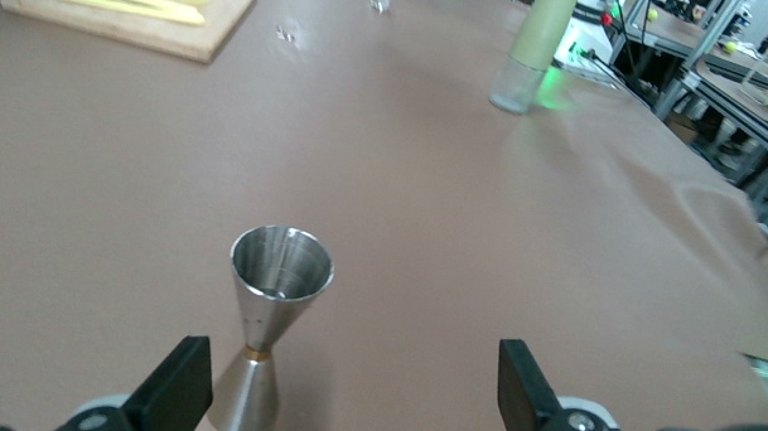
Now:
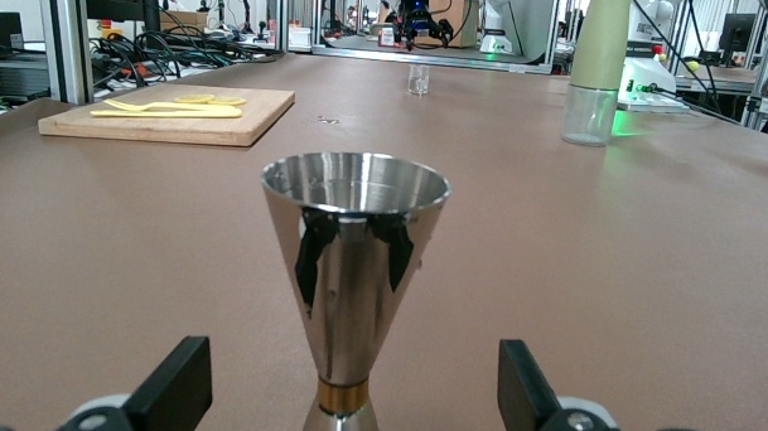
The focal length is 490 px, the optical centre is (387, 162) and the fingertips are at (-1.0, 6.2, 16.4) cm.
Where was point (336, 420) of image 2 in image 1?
[252, 362]
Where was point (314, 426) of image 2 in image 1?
[239, 363]
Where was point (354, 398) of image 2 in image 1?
[263, 356]
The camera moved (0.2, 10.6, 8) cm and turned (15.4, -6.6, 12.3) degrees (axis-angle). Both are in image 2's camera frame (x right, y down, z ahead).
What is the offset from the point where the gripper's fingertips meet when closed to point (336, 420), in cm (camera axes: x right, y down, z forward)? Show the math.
In image 1: (252, 362)
Lens distortion: small
With the camera's turn undone = (252, 362) rotated by (-15.4, 6.6, -12.3) degrees = (361, 555)
Disparity in y = 555 - 420 = 135 px
Pixels from centre = 555 - 162 = 393 px
Depth = (focal length * move down - pixels from centre * move ahead) / disparity = (490 * 10.6 - 393 * 8) / 135 = (5194 - 3144) / 135 = 2050 / 135 = 15.2 cm
Right of the camera = (x - centre x) * depth / focal length = (336 - 387) * 15.2 / 490 = -1.6 cm
Down from the camera = (y - centre y) * depth / focal length = (420 - 162) * 15.2 / 490 = 8.0 cm
Offset = (right, down, depth) - fingertips = (-1.6, 8.0, 15.2) - (-1.0, 6.2, 16.4) = (-0.6, 1.8, -1.2) cm
Would closing now pinch that exact spot? maybe
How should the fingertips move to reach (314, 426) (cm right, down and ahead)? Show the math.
In image 1: (239, 363)
Lens distortion: small
With the camera's turn undone = (239, 363) rotated by (-15.4, 6.6, -12.3) degrees = (346, 559)
Disparity in y = 559 - 426 = 133 px
Pixels from centre = 559 - 162 = 397 px
Depth = (focal length * move down - pixels from centre * move ahead) / disparity = (490 * 10.6 - 397 * 8) / 133 = (5194 - 3176) / 133 = 2018 / 133 = 15.2 cm
Right of the camera = (x - centre x) * depth / focal length = (314 - 387) * 15.2 / 490 = -2.3 cm
Down from the camera = (y - centre y) * depth / focal length = (426 - 162) * 15.2 / 490 = 8.2 cm
Offset = (right, down, depth) - fingertips = (-2.3, 8.2, 15.2) - (-1.0, 6.2, 16.4) = (-1.3, 2.0, -1.2) cm
Would closing now pinch that exact spot? no
